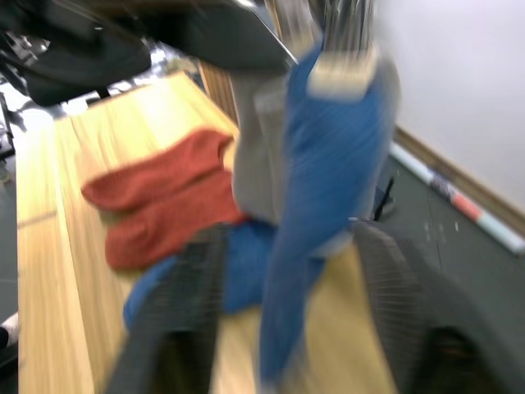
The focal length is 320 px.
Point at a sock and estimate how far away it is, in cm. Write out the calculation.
Pixel: (135, 185)
Opposite edges: (94, 204), (232, 139)
Size in the image = √((232 - 94)² + (204 - 139)²) = 153 px
Physical size ≈ 18.6 cm
Depth = focal length · physical size / size in the image = 320 · 18.6 / 153 = 38.9 cm
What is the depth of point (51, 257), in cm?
31.4
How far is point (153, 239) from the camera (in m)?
0.324
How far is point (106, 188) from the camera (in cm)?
36.3
